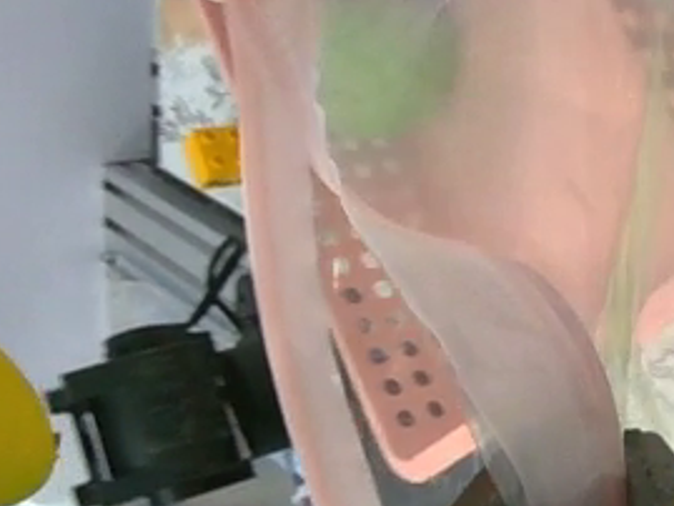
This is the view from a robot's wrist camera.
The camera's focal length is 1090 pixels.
Q1. Measure how far the surface at x=214, y=329 and the surface at x=68, y=93 are from each other. Answer in millimetres. Roughly is fine. Say it as you would aloud.
A1. Two hundred twenty-seven millimetres

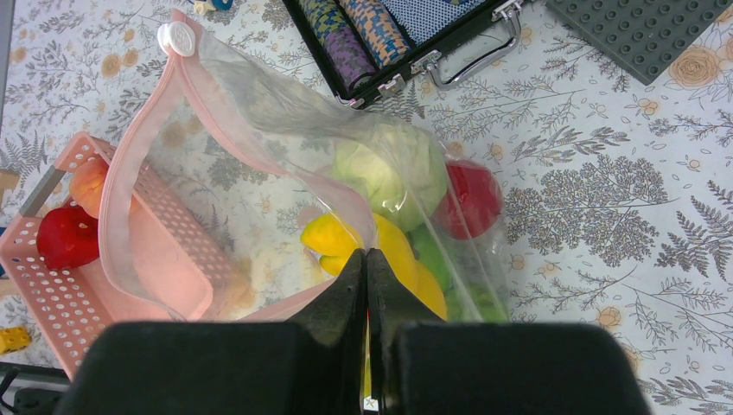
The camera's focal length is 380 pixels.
Q2. Measure how far the surface at x=302, y=207 and the red apple near x=471, y=199 are from each other. Answer in millimetres. Roughly is fine. Say it as you would aloud.
A2. Two hundred three millimetres

